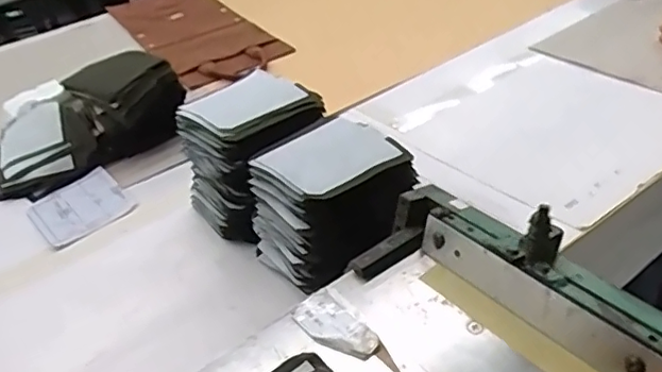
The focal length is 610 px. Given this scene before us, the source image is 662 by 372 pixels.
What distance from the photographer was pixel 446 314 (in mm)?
497

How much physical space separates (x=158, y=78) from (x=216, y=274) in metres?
0.36

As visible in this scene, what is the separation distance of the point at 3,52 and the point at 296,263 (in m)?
0.95

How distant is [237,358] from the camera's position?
0.48m

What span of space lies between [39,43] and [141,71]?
1.584 feet

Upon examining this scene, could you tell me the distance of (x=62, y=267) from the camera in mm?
775

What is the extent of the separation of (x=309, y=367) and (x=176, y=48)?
0.95m

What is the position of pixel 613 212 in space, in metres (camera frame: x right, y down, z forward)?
(0.344, 0.032, 0.737)

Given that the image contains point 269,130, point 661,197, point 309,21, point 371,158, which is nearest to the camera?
point 371,158

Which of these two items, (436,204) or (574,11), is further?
(574,11)

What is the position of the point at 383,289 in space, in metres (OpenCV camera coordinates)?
(0.045, 0.090, 0.526)

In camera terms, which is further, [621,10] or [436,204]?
[621,10]

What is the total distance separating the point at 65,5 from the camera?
2.14 metres

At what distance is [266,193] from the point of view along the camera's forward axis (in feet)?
2.24

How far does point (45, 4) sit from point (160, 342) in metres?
1.78

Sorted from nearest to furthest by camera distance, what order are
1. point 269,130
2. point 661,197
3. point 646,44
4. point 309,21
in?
point 269,130, point 661,197, point 646,44, point 309,21

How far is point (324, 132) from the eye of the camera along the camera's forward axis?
709 millimetres

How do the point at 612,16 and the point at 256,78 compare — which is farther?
the point at 612,16

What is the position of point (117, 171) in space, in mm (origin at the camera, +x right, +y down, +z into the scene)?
(-333, -22, 946)

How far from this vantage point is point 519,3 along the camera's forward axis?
4.495ft

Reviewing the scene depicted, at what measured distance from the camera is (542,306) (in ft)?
1.52

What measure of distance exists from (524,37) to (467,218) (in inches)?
26.53

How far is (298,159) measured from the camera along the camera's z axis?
2.181 ft
